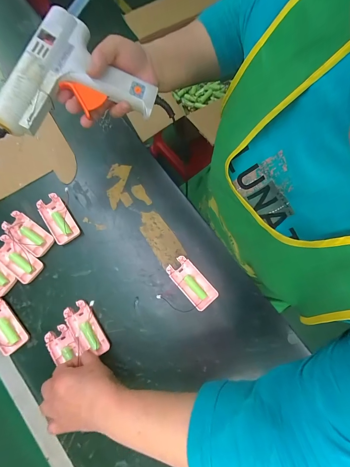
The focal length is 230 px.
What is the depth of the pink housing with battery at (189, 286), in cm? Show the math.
Opposite edges: (169, 264), (207, 307)
True size: about 10.2 cm
Size in the image = sqrt((207 - 169)^2 + (307 - 264)^2) = 57 px
Depth = focal length * true size / size in the image = 230 * 10.2 / 57 = 41.2 cm
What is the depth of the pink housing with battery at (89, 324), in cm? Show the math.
Opposite edges: (75, 302), (106, 352)
True size: about 10.1 cm
Size in the image = sqrt((106 - 75)^2 + (352 - 302)^2) = 59 px
Depth = focal length * true size / size in the image = 230 * 10.1 / 59 = 39.4 cm
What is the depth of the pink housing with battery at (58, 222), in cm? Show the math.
Opposite edges: (48, 194), (75, 238)
True size: about 9.6 cm
Size in the image = sqrt((75 - 48)^2 + (238 - 194)^2) = 52 px
Depth = focal length * true size / size in the image = 230 * 9.6 / 52 = 42.5 cm
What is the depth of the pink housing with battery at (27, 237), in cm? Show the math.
Opposite edges: (3, 221), (45, 253)
True size: about 9.8 cm
Size in the image = sqrt((45 - 3)^2 + (253 - 221)^2) = 53 px
Depth = focal length * true size / size in the image = 230 * 9.8 / 53 = 42.5 cm
